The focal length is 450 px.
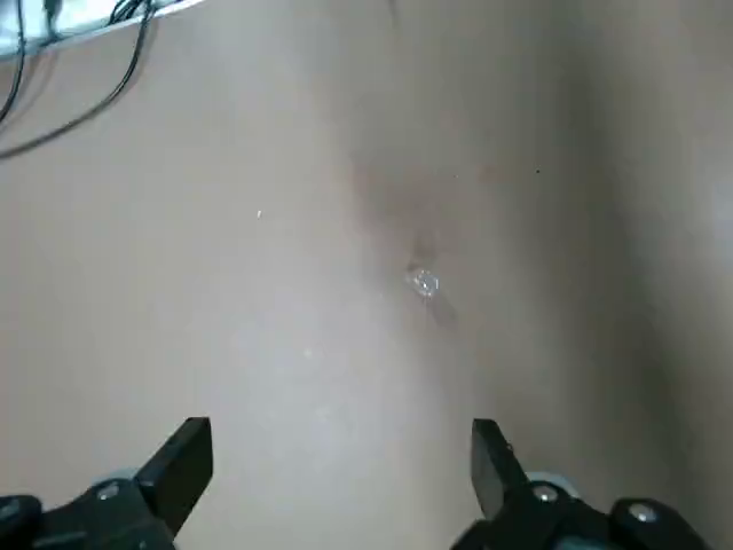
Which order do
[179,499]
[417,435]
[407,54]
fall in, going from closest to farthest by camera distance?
[179,499]
[407,54]
[417,435]

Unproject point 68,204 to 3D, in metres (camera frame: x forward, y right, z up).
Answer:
(0.514, -0.351, 0.090)

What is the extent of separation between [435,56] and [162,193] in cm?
35.4

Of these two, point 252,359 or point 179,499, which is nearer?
point 179,499

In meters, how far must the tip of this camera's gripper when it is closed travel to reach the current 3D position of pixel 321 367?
0.39

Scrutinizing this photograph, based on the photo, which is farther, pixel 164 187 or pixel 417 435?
pixel 417 435

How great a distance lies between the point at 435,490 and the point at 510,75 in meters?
0.51

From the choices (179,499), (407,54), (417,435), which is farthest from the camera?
(417,435)

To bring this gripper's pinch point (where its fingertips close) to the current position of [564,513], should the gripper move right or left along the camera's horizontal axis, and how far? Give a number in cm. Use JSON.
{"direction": "right", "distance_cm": 4.8}

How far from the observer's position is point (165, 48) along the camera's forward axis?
499 mm

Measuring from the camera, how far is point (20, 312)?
526 millimetres

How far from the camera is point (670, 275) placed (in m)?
0.54

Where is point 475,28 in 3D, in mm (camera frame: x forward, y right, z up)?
(505, 123, 290)

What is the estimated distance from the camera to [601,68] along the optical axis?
512mm

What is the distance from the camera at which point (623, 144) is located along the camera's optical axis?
52.2cm

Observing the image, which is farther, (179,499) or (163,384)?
(163,384)

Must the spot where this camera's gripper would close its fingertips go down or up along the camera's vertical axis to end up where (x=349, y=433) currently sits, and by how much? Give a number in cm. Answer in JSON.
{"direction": "down", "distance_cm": 13.8}

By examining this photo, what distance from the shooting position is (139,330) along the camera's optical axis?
1.742 feet

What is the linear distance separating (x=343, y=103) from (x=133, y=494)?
0.48m

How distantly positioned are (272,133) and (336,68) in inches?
4.12

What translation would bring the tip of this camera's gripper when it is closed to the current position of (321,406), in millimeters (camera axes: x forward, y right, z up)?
(389, -50, -103)

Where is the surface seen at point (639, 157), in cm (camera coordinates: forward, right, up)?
(52.4, 32.2, 14.7)

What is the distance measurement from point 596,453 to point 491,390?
0.527 feet

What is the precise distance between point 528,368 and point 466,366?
7.7 centimetres

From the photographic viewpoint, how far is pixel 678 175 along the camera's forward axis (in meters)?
0.53

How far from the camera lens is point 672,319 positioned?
545 mm

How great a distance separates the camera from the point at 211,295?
0.53 m
